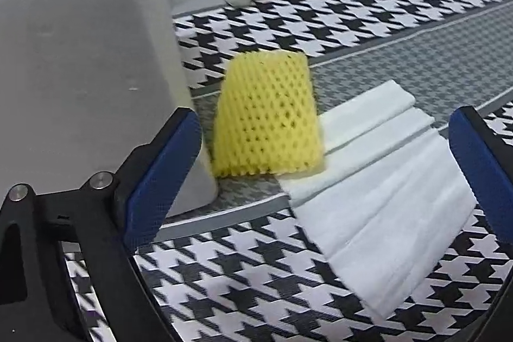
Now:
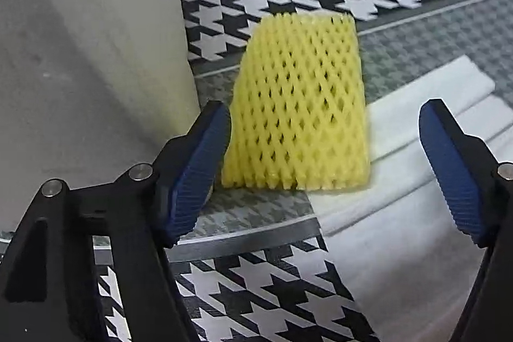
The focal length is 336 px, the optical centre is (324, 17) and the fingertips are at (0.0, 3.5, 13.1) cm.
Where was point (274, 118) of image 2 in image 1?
[250, 125]
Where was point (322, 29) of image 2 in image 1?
[282, 63]
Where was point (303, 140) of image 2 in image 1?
[273, 139]
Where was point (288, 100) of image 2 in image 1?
[260, 112]
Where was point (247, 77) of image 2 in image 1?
[227, 98]
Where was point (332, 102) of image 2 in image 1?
[292, 113]
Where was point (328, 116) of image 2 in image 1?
[289, 122]
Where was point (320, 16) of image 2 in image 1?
[279, 54]
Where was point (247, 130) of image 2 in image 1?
[230, 135]
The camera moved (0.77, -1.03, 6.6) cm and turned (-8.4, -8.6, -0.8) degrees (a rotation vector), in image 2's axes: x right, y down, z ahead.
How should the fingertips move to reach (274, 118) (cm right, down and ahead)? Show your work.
Match in image 1: (250, 125)
Lens distortion: too large to triangulate
Depth by eye ≈ 15.7 cm
Right of the camera ≈ -2.4 cm
Down from the camera ≈ 4.9 cm
Offset = (right, down, depth) − fingertips = (-2.4, 4.9, 15.7) − (0.0, 3.5, 13.1) = (-2.4, 1.4, 2.6) cm
Would closing now pinch that exact spot? no
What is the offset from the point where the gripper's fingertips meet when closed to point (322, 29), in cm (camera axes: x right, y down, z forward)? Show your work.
Match in image 1: (282, 63)
Lens distortion: too large to triangulate
Depth by eye ≈ 20.2 cm
Right of the camera = (x − centre x) × depth ÷ focal length = (322 − 324) × 20.2 ÷ 336 = -0.1 cm
Down from the camera = (y − centre y) × depth ÷ focal length = (29 − 17) × 20.2 ÷ 336 = 0.7 cm
Offset = (right, down, depth) − fingertips = (-0.1, 0.7, 20.2) − (0.0, 3.5, 13.1) = (-0.1, -2.8, 7.1) cm
Would closing now pinch that exact spot? no
